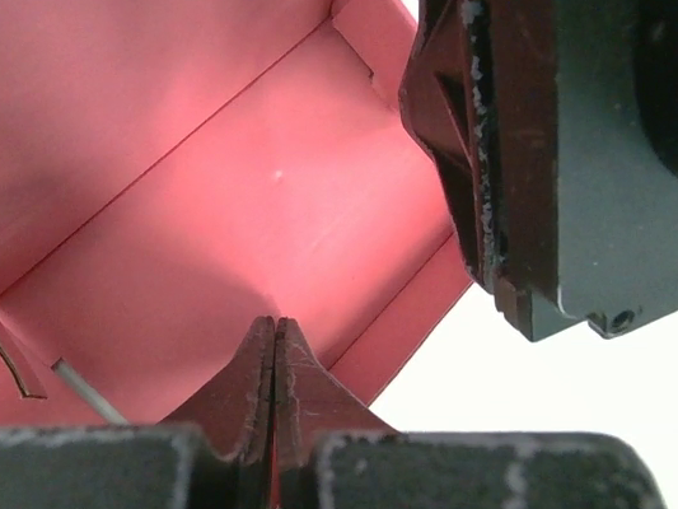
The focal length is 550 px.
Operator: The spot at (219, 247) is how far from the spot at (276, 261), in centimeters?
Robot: Somewhere around 1.7 cm.
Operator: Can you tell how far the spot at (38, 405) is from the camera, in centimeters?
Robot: It's about 12.5 cm away.
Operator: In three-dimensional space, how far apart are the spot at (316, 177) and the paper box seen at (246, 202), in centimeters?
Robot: Around 2.2 cm.
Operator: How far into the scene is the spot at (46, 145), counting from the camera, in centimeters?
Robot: Roughly 10.8 cm from the viewpoint.
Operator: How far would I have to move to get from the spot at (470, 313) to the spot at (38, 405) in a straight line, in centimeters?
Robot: Close to 13.1 cm.
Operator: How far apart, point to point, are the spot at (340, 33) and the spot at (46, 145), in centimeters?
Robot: Around 9.2 cm.
